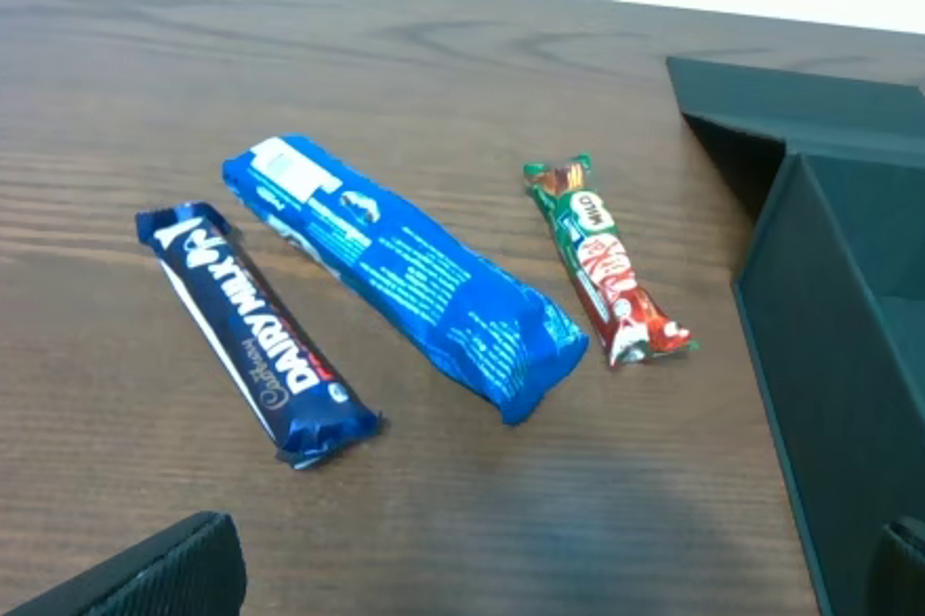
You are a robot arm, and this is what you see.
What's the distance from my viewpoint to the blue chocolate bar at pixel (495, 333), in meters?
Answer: Roughly 0.256 meters.
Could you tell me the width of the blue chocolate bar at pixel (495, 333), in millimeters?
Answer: roughly 42 millimeters
